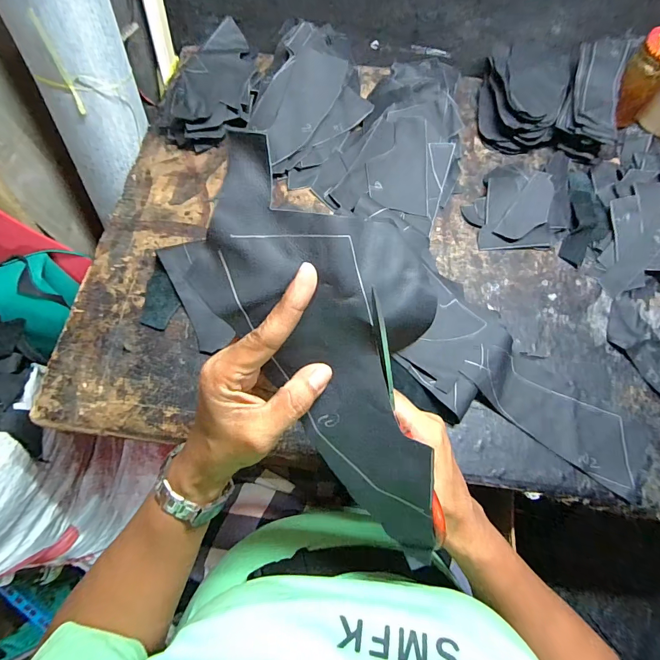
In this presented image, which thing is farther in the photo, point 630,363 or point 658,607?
point 658,607

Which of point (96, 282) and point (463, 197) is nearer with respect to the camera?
point (96, 282)

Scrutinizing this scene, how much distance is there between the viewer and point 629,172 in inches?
19.90

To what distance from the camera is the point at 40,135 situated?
58.5cm

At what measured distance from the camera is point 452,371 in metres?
0.400

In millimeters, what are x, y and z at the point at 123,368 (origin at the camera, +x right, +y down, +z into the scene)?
(-229, 43, 407)

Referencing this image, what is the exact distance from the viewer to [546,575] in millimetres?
629

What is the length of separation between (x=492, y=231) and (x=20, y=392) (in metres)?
0.658

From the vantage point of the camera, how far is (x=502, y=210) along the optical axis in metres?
0.486

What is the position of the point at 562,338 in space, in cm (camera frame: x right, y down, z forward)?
(28.0, 1.0, 44.4)

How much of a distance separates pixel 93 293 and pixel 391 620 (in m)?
0.443

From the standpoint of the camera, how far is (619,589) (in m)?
0.604

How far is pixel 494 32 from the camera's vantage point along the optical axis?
57.1 cm

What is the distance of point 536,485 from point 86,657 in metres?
0.401

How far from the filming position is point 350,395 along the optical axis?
228 mm

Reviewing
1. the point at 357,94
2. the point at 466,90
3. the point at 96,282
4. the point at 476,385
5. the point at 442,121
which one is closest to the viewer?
the point at 476,385

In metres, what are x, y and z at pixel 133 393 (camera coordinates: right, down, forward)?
(-0.212, 0.069, 0.398)

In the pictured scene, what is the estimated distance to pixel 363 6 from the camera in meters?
0.579

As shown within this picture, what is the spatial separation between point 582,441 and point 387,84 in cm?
54.0

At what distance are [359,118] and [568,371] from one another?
44.2cm

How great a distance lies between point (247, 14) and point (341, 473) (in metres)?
0.740

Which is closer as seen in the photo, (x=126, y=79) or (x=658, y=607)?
(x=126, y=79)

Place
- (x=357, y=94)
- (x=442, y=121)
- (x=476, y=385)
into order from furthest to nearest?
(x=357, y=94)
(x=442, y=121)
(x=476, y=385)
